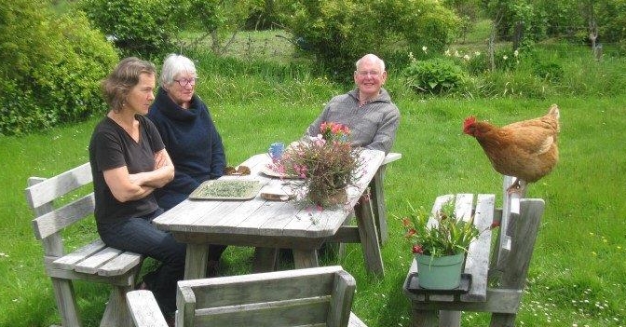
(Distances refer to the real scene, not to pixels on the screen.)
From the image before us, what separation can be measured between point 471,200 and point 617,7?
10.6 m

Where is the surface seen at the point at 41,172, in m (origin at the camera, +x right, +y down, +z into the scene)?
(-2.99, 0.10, 8.20)

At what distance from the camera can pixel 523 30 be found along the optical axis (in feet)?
46.7

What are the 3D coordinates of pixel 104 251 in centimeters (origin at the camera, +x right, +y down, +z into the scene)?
(-124, 52, 442)

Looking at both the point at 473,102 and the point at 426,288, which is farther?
the point at 473,102

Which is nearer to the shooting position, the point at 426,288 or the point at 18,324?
the point at 426,288

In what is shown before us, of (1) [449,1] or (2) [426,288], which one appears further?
(1) [449,1]

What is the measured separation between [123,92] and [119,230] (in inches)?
32.4

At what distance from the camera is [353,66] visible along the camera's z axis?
13.3 m

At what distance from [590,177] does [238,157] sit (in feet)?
12.5

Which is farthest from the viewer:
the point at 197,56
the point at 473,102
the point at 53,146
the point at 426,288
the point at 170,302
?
the point at 197,56

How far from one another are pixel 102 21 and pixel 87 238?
25.1 feet

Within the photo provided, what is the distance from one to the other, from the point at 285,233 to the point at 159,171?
1.22 metres

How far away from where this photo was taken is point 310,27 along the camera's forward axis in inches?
526

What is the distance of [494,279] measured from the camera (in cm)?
514

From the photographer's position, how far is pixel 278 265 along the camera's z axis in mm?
5637

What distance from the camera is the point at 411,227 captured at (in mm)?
3822

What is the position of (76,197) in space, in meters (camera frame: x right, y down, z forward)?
(-2.34, 0.33, 7.35)

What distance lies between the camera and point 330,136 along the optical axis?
4254 millimetres

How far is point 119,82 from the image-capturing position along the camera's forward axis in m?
4.46

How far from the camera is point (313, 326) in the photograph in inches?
106

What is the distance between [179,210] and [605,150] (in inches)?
235

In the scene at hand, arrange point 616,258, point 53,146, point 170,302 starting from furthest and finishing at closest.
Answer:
point 53,146
point 616,258
point 170,302
